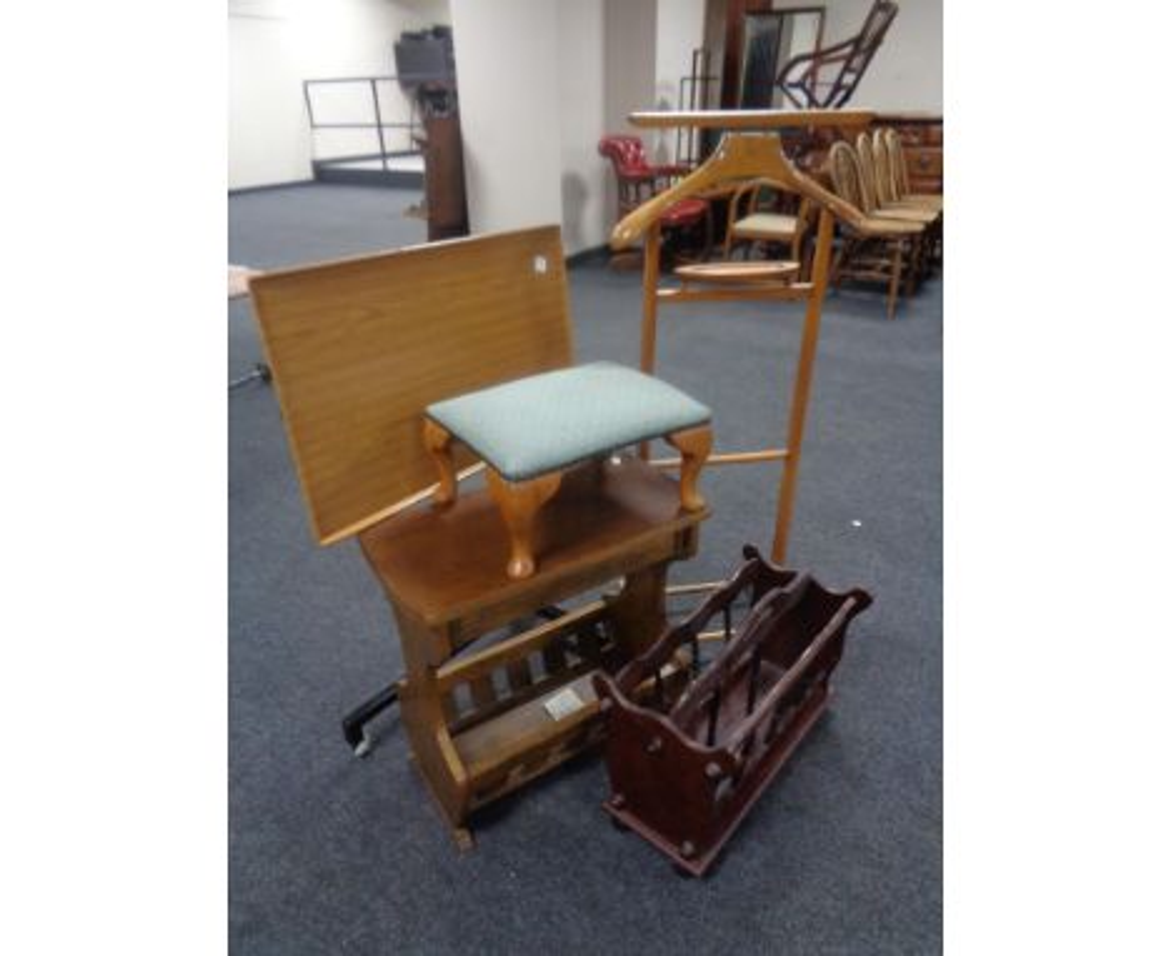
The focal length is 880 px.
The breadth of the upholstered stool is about 0.41 metres.
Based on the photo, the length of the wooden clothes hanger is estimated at 0.40 metres.
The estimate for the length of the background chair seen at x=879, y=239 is 0.95 metres.
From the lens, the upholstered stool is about 1.25 metres away.
